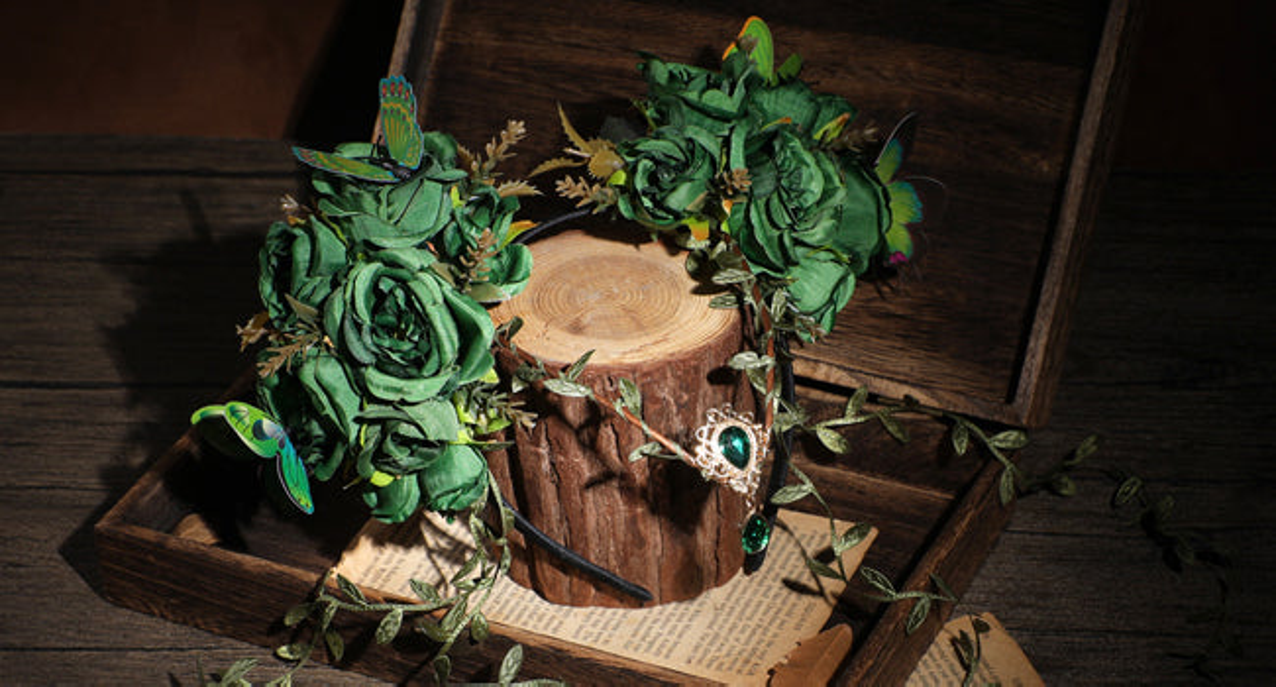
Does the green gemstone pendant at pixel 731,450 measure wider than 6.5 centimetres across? no
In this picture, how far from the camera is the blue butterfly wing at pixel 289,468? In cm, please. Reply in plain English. About 76.7 centimetres.
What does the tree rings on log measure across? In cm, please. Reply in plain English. 11.1 centimetres
